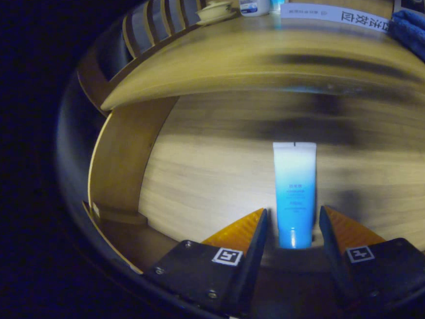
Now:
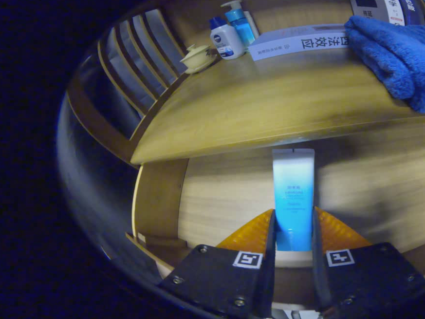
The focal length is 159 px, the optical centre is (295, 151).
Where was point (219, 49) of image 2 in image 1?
[242, 6]
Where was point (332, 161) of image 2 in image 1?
[344, 143]
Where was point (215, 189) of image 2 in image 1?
[192, 154]
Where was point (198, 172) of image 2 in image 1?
[176, 130]
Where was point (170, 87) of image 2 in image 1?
[173, 35]
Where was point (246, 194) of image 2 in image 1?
[230, 166]
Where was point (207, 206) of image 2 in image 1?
[177, 175]
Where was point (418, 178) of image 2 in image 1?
out of view
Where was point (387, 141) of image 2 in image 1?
[404, 136]
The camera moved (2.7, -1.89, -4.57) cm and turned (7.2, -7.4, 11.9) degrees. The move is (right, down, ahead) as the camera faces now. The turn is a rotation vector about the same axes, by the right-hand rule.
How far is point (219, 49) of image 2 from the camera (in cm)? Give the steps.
Same point in image 1: (242, 6)
Lens distortion: too large to triangulate
Depth ≈ 24.3 cm
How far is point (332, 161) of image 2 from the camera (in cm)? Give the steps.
Same point in image 1: (344, 143)
Lens distortion: small
Without the rotation = (344, 143) rotated by (-7.2, 7.4, -11.9) degrees = (366, 150)
Shift in x = 366 − 332 = 34 px
Pixels from centre = 366 − 295 = 71 px
Depth = (focal length × move right − pixels from centre × move ahead) / shift = (159 × 2.7 − 71 × (-4.57)) / 34 = (429.3 − (-324.47)) / 34 = 753.77 / 34 = 22.2 cm
